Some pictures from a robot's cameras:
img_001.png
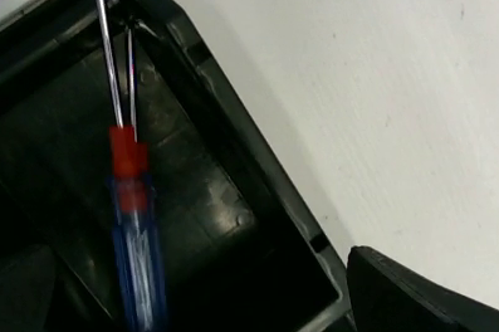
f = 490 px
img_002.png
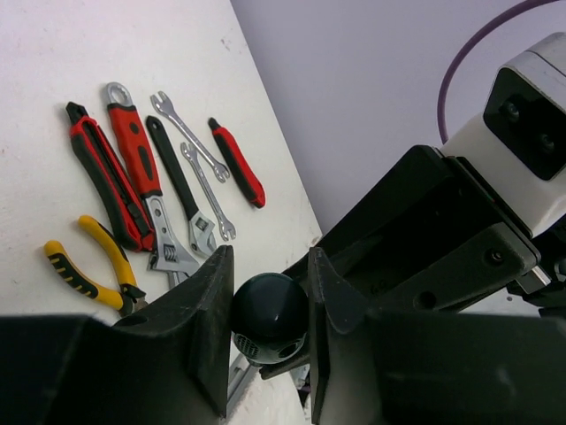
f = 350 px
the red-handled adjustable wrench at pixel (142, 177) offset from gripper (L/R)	15 cm to the left
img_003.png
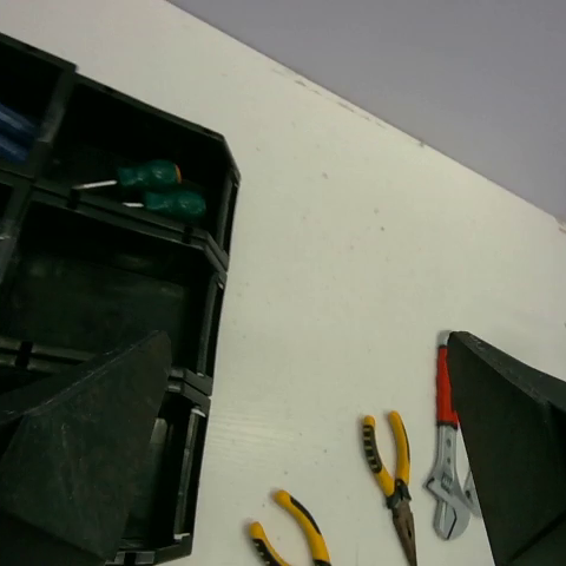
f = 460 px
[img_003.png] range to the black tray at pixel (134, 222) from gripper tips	26 cm
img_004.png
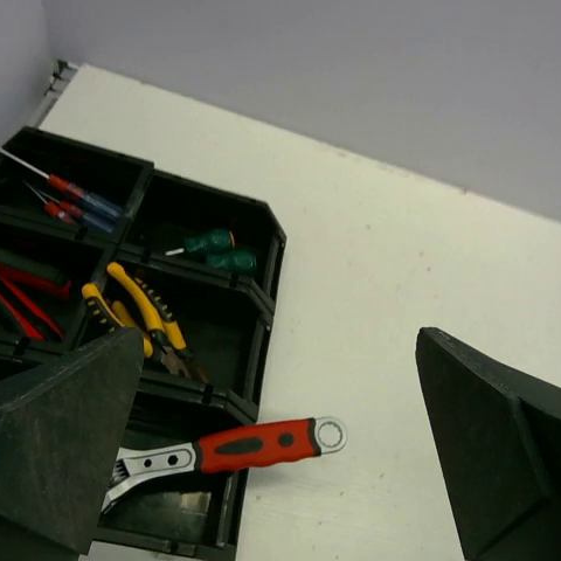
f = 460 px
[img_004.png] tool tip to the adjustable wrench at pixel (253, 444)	27 cm
